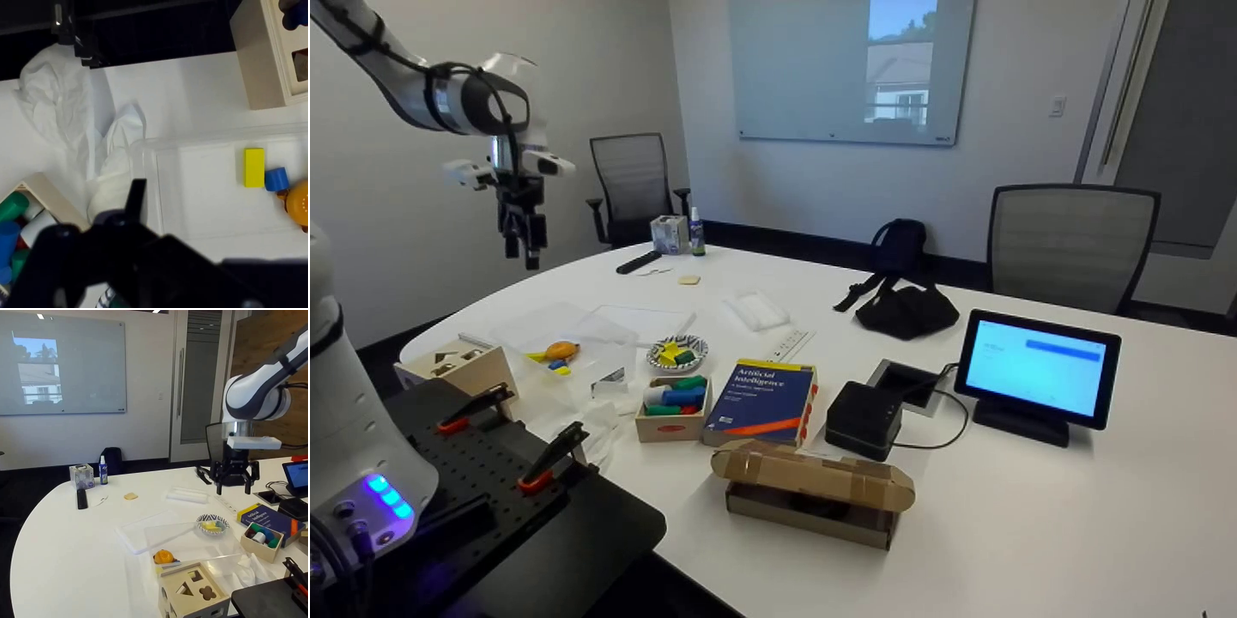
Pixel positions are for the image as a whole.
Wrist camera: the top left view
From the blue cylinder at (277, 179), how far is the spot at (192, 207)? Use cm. 14 cm
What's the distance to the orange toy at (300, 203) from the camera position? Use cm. 45 cm
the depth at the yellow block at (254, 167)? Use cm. 47 cm
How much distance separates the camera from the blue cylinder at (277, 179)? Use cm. 46 cm
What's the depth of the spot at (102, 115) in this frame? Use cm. 48 cm
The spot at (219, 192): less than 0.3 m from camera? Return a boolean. false
